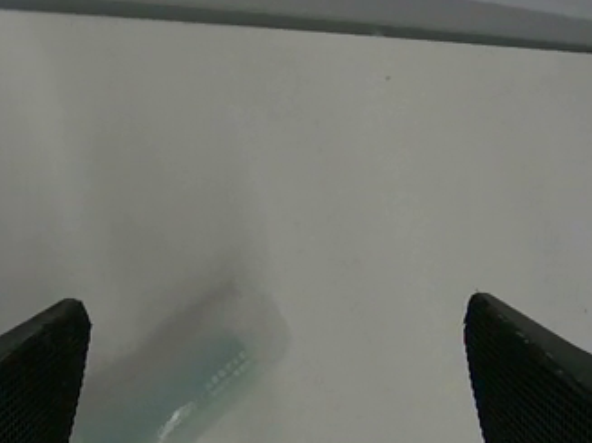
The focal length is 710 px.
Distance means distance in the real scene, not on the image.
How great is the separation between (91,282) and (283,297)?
2.63 inches

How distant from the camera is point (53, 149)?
0.596 feet

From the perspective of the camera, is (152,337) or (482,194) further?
(482,194)

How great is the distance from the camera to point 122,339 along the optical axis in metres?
0.18

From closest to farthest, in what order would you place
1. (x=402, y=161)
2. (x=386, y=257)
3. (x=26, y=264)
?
(x=26, y=264), (x=386, y=257), (x=402, y=161)

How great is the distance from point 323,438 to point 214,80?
0.390 feet

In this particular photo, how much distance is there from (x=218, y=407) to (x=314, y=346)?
0.04 m

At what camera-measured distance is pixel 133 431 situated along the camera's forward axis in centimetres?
17.9

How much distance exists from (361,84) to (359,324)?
9.5cm

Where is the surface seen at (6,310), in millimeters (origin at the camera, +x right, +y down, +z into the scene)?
(-68, 21, 164)

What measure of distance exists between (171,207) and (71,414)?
0.257 ft

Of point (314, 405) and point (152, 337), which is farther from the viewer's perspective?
point (314, 405)

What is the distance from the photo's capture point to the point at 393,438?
248 mm

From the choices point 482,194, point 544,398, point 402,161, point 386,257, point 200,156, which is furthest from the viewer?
point 482,194

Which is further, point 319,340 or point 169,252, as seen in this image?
point 319,340

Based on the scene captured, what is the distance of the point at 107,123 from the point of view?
0.19 metres

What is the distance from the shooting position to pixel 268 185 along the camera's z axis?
233 millimetres

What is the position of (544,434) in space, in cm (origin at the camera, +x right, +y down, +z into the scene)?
(3.7, 3.2, 10.6)

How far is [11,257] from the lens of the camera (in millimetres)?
168

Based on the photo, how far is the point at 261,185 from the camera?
0.756 feet

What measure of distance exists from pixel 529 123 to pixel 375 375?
0.19 m

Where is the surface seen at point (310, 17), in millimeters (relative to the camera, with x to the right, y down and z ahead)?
(6, -80, 276)

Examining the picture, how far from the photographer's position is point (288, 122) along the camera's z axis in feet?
0.81
